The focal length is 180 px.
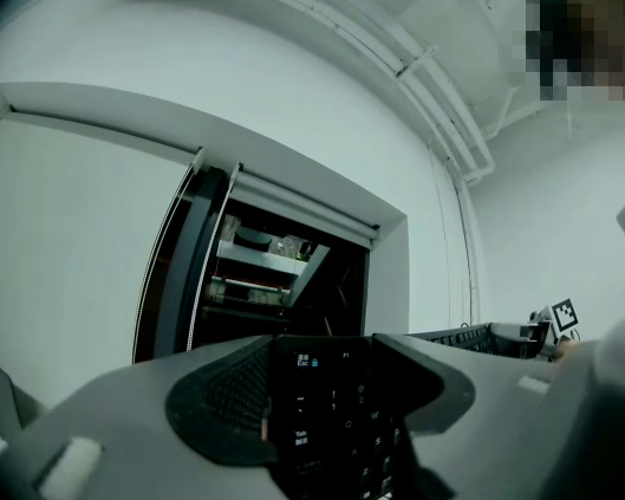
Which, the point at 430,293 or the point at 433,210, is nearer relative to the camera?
the point at 430,293

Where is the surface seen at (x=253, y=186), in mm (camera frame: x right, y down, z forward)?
(-219, -233, 623)

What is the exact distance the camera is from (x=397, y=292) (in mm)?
702

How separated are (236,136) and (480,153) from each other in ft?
7.519

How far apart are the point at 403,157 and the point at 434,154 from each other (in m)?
0.851

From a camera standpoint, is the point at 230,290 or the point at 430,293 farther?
the point at 230,290

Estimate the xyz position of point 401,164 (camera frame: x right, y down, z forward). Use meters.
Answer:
(0.502, -0.494, 0.889)

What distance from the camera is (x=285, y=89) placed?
0.571 meters

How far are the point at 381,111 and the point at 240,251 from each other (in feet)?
5.464

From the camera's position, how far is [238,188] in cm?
61.4

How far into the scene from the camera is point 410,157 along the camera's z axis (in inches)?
39.59

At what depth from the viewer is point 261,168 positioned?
60.1 cm

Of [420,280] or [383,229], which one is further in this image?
[383,229]

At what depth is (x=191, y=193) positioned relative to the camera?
0.552m

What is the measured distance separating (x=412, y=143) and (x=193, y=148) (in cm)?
141.8

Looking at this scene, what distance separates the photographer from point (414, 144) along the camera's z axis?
44.71 inches

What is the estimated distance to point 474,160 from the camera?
125.9 cm

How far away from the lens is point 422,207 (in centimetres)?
90.1

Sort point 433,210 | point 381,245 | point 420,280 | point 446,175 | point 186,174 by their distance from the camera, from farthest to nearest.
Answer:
point 446,175 → point 433,210 → point 381,245 → point 420,280 → point 186,174

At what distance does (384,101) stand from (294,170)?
121.4 centimetres

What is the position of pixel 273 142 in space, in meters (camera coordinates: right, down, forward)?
(-0.124, -0.328, 0.494)

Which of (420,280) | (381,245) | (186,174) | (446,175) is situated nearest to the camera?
(186,174)

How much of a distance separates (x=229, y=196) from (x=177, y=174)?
190mm
